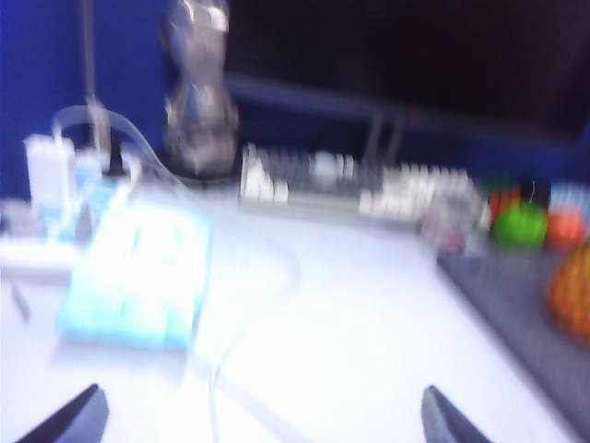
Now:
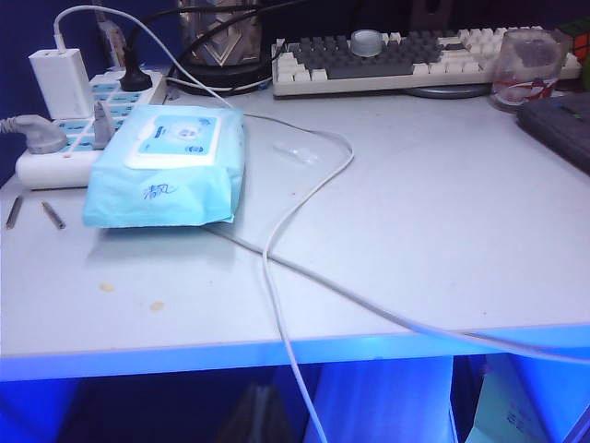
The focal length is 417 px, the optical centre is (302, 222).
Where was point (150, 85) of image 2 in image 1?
[129, 176]
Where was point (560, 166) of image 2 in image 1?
[463, 313]
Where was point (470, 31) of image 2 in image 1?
[410, 168]
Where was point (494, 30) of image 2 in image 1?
[429, 172]
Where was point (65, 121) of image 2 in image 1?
[46, 207]
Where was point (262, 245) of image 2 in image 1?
[210, 362]
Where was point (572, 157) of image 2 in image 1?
[473, 307]
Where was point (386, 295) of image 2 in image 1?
[309, 426]
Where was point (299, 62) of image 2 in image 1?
[266, 174]
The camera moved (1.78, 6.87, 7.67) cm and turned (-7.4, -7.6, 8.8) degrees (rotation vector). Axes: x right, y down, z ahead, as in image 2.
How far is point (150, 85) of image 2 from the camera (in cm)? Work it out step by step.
In image 1: (129, 176)
Lens distortion: small
With the camera's turn undone = (129, 176) rotated by (7.4, 7.6, -8.8) degrees = (179, 146)
Shift in y = 146 - 85 = 61 px
Pixels from centre = 146 - 222 = -76 px
Depth = (focal length × move down - pixels from centre × move ahead) / shift = (417 × 6.87 - (-76) × 7.67) / 61 = (2864.79 - (-582.92)) / 61 = 3447.71 / 61 = 56.5 cm
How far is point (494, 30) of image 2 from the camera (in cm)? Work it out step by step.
In image 1: (429, 172)
Lens distortion: small
With the camera's turn undone = (429, 172) rotated by (7.4, 7.6, -8.8) degrees = (482, 87)
Shift in y = 87 - 30 = 57 px
Pixels from centre = 87 - 222 = -135 px
Depth = (focal length × move down - pixels from centre × move ahead) / shift = (417 × 6.87 - (-135) × 7.67) / 57 = (2864.79 - (-1035.45)) / 57 = 3900.24 / 57 = 68.4 cm
